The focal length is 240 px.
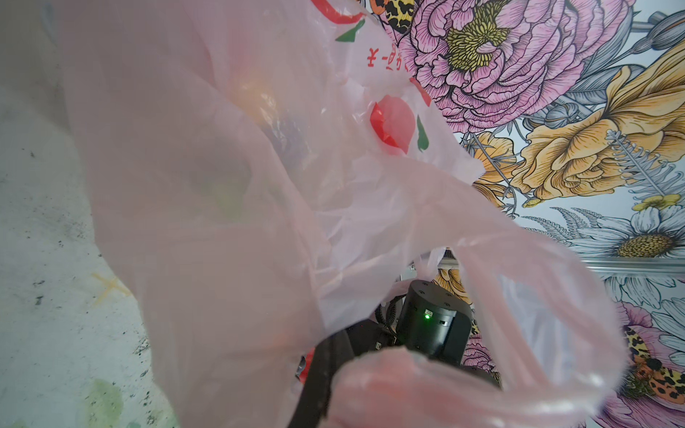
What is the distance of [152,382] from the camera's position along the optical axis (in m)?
0.223

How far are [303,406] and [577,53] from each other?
59.1cm

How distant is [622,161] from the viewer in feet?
1.744

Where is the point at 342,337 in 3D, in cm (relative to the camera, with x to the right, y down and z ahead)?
(0.0, 3.7, 7.9)

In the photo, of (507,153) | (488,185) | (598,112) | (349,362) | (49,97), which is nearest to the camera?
(349,362)

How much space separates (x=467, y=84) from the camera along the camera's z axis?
465 millimetres

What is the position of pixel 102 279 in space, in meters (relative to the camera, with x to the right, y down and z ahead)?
(-0.193, 0.049, 0.191)

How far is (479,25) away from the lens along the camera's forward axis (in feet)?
1.286

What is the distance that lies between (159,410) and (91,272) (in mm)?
138

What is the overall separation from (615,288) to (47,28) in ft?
4.044

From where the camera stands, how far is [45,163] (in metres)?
0.165

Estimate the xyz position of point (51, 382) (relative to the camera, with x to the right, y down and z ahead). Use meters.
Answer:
(-0.203, 0.110, 0.167)

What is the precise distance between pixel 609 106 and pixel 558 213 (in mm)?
306

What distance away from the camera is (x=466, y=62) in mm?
436

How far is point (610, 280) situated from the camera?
77.3 centimetres

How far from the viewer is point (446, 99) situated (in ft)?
1.625

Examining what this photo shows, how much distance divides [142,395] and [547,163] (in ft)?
2.558

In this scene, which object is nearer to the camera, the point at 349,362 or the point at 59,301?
the point at 349,362

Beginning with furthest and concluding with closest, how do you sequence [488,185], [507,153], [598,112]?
[488,185] → [507,153] → [598,112]

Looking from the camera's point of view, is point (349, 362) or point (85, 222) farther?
point (85, 222)

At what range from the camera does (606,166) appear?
1.793 ft

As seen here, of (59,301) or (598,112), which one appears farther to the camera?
(598,112)

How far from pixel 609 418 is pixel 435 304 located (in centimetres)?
76.5
